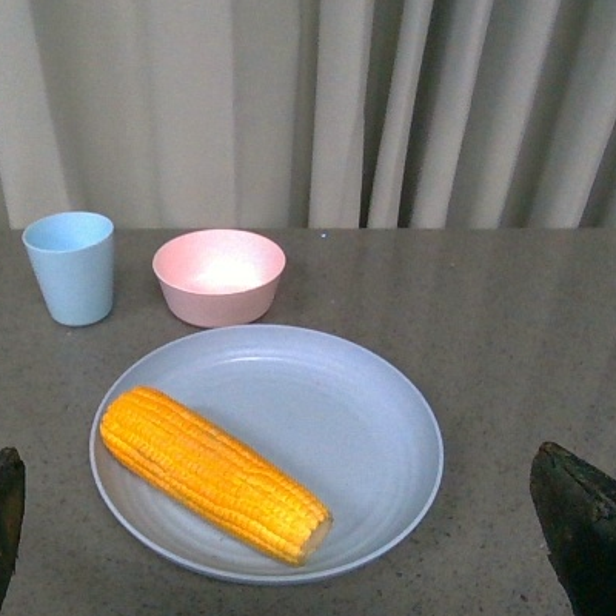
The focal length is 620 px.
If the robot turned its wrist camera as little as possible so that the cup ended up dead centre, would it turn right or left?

left

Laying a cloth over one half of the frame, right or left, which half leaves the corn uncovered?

right

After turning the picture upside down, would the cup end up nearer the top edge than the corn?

no

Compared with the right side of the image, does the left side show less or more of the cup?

more

